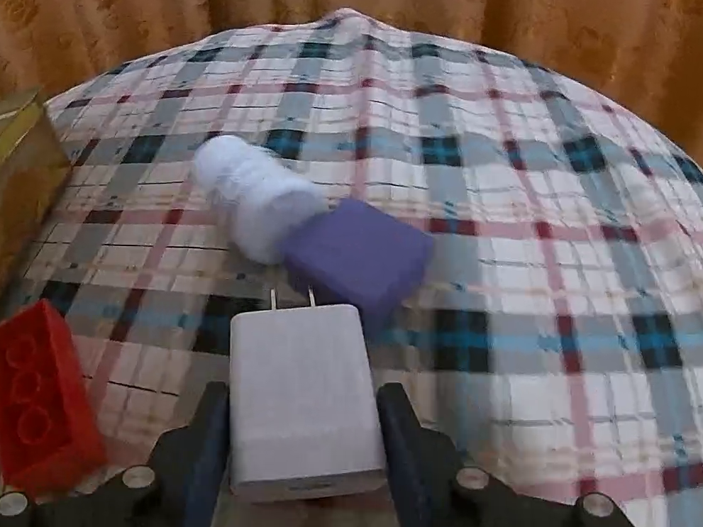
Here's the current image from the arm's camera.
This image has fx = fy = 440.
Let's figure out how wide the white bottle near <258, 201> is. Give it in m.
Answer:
That'd be about 0.03 m.
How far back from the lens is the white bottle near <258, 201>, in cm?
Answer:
That's 14 cm.
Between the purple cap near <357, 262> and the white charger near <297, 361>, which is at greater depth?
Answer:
The purple cap is further.
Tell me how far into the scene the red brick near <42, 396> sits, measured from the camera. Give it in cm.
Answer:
Looks like 12 cm.
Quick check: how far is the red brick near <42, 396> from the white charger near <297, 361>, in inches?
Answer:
approx 3 in
